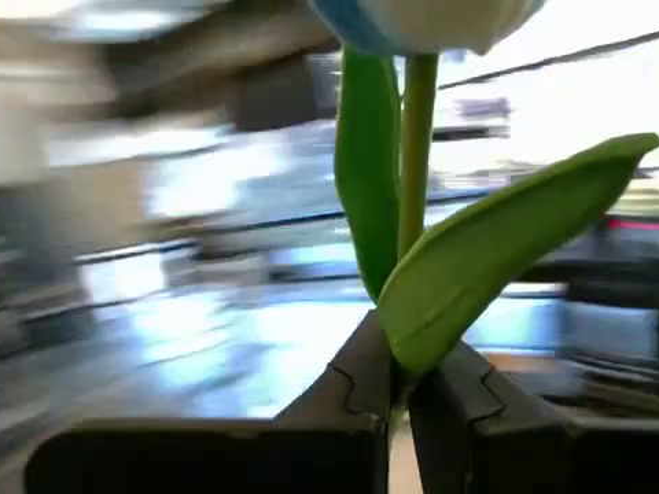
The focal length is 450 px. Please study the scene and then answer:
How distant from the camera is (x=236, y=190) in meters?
3.958

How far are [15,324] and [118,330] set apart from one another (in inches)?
29.47

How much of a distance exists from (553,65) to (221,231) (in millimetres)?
2936

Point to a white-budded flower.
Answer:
(418, 165)

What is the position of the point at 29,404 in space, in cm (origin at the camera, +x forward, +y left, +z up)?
(323.0, 209.6, -110.3)

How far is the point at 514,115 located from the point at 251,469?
326.7 centimetres

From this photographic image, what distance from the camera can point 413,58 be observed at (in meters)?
0.085

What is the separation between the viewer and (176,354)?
3.746 m

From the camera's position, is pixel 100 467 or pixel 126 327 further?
pixel 126 327

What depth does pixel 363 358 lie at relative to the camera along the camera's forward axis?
0.075 m

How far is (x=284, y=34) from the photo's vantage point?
11.629 ft

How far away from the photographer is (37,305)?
12.402 feet

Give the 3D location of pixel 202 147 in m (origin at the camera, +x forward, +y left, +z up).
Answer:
(4.006, 1.111, 0.877)

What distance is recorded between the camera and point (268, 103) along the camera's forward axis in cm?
371.2

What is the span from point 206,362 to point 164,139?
205.2 cm

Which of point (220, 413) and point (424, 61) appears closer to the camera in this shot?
point (424, 61)

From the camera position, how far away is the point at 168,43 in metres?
3.924

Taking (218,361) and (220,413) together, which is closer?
(220,413)
